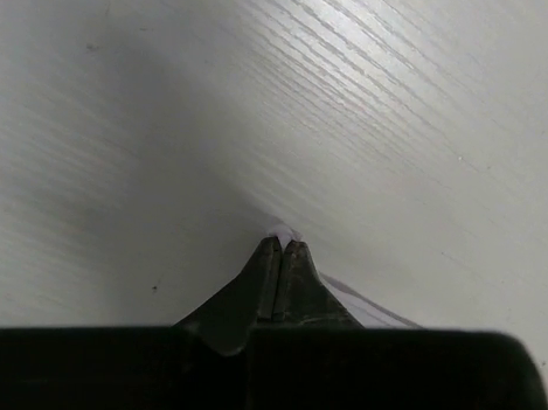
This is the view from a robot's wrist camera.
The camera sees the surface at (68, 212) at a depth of 139 millimetres.
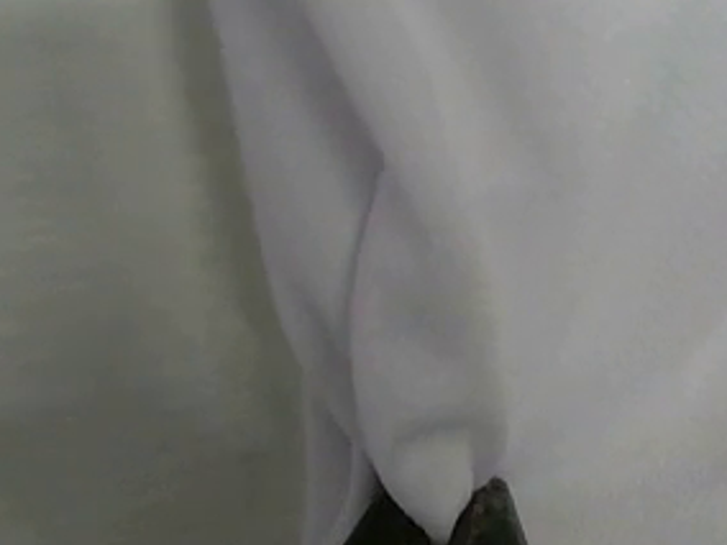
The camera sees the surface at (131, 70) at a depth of 135 millimetres.
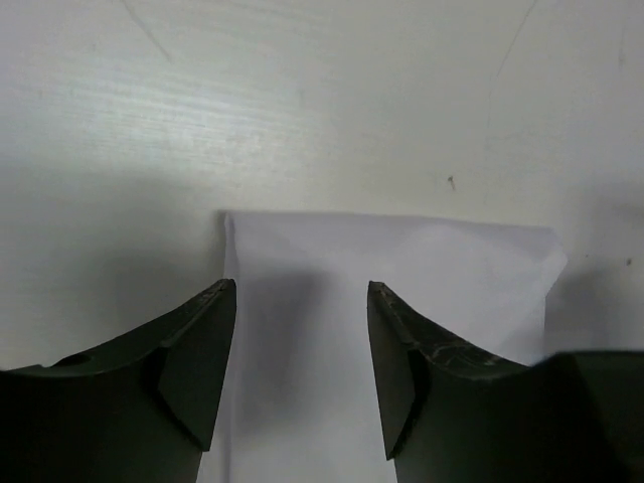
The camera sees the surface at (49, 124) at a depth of 164 millimetres.
